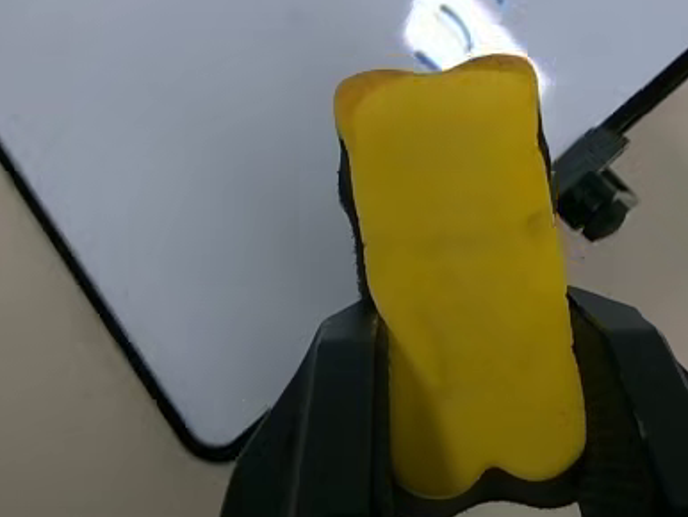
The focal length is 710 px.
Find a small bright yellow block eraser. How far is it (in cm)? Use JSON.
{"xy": [467, 282], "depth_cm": 8.6}
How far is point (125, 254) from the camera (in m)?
0.189
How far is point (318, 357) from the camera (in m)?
0.077
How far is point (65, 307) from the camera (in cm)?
19.5
